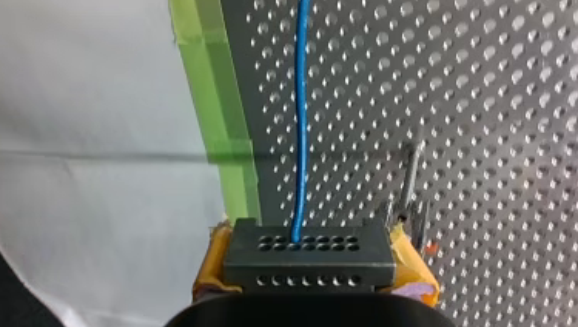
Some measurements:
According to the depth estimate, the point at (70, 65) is 19.0 in from the camera.
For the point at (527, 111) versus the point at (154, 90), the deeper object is the point at (154, 90).
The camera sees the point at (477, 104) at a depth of 14.6 in.
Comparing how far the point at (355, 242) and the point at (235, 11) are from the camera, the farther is the point at (235, 11).
